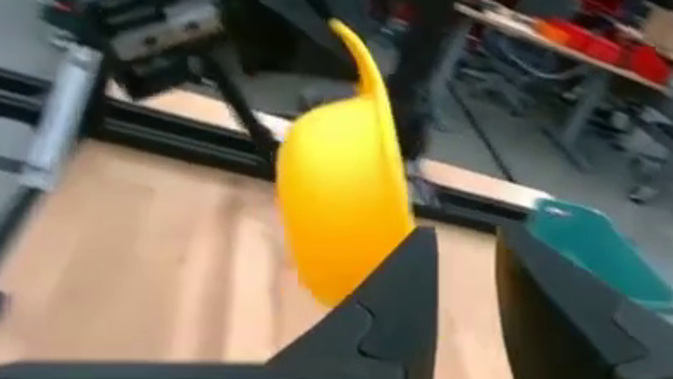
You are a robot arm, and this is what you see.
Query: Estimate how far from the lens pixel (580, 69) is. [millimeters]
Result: 3681
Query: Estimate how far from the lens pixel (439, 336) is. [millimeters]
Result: 569
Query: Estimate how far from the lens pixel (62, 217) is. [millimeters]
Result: 542
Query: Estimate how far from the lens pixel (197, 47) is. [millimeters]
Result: 274
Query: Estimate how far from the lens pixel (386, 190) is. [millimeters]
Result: 151
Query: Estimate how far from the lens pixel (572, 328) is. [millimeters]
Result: 65
